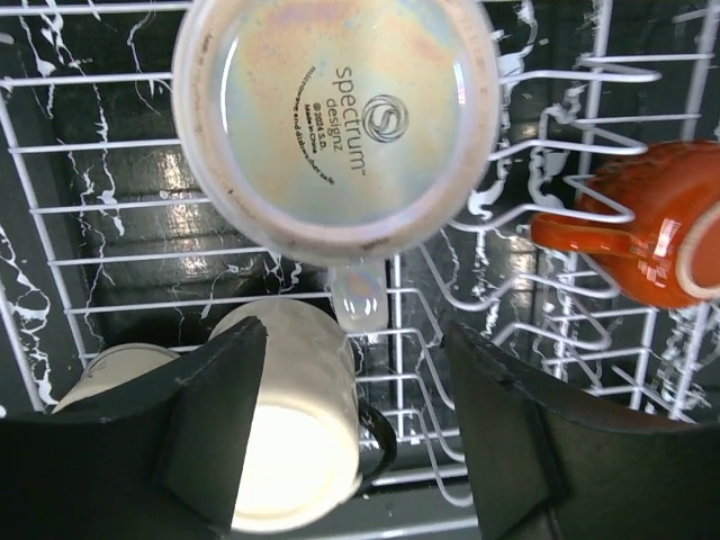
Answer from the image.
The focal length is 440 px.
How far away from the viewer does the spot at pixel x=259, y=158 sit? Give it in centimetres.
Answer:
11.4
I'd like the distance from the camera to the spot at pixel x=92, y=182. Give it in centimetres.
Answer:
24.3
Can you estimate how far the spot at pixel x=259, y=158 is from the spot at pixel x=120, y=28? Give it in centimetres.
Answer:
17.3
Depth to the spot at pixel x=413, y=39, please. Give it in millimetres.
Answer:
108
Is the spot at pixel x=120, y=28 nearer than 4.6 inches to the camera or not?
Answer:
no
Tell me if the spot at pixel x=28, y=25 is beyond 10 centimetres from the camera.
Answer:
yes
